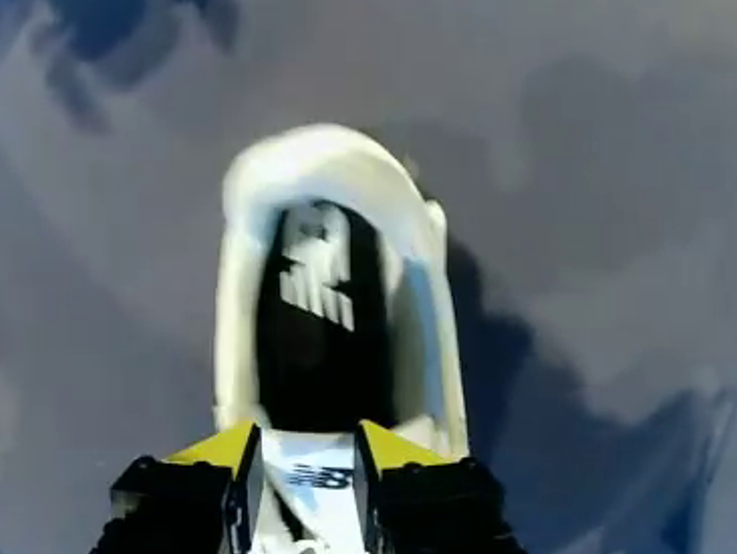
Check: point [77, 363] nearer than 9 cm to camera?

no

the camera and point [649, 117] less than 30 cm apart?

yes

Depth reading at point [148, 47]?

I'd estimate 20.7 cm.

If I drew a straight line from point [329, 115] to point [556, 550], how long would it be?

roughly 30.3 cm

